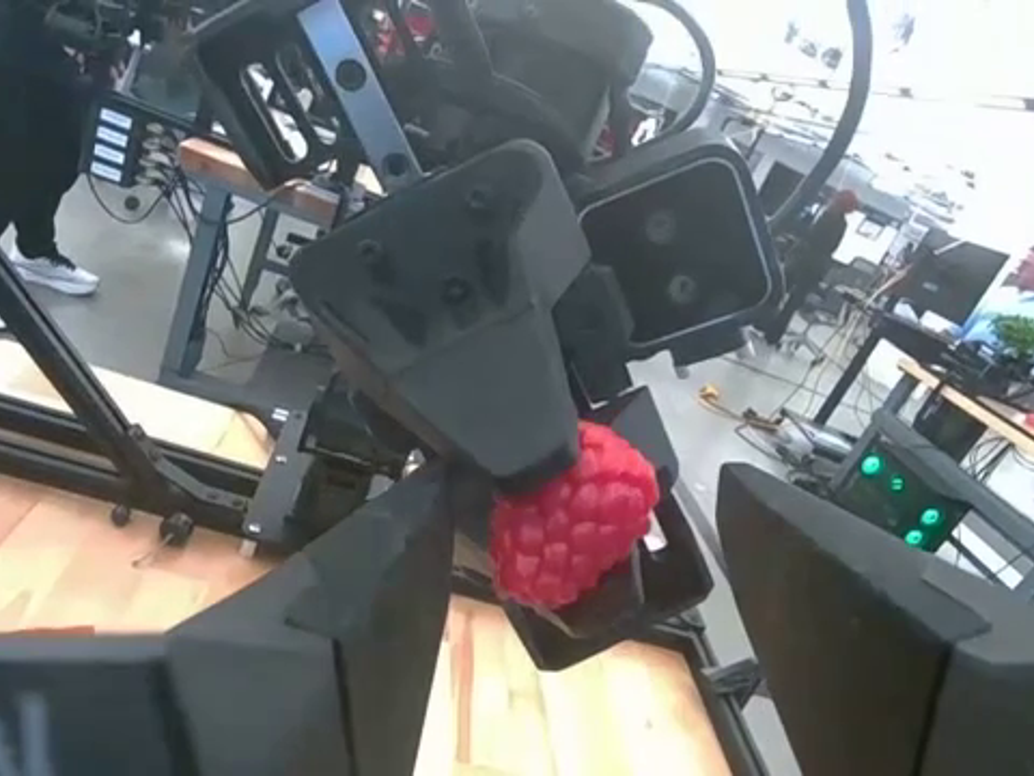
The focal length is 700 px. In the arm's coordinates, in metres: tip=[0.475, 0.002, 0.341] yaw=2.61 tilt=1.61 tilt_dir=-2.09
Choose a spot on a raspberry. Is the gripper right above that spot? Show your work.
Raspberry: at (567, 529)
Spot straight below the gripper: (577, 503)
Gap right in the picture: about -0.001 m
Gap up in the picture: about -0.004 m
Picture right, in the arm's axes = (cos(yaw), sin(yaw)) = (cos(2.61), sin(2.61)) = (-0.862, 0.507)
Picture up, in the arm's axes = (-sin(yaw), cos(yaw)) = (-0.507, -0.862)
Move = gap right * picture right + gap up * picture up = -0.001 * (-0.862, 0.507) + (-0.004) * (-0.507, -0.862) = (0.003, 0.003) m
New position = tip + move = (0.475, 0.002) + (0.003, 0.003) = (0.478, 0.005) m
Distance to move = sqrt(0.003^2 + 0.003^2) = 0.004 m
Lined up (within 0.02 m)? 0.004 < 0.02, so yes
